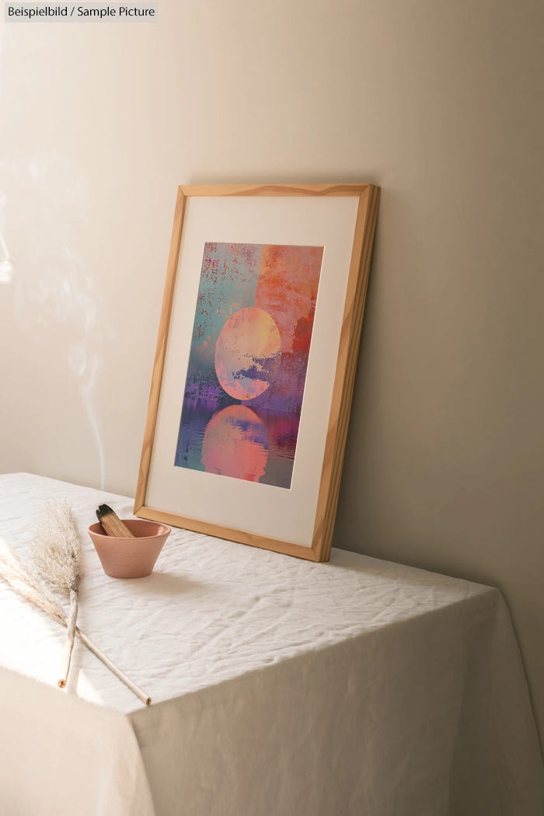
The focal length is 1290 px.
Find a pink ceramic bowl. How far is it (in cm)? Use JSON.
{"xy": [130, 549], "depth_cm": 141.7}
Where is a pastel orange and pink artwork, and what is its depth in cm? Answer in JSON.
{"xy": [248, 361], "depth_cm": 165.7}
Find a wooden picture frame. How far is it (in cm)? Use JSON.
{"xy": [258, 364], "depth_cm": 164.7}
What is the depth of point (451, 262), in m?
1.540
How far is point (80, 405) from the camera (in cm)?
191.8
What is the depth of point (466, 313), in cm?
153.1
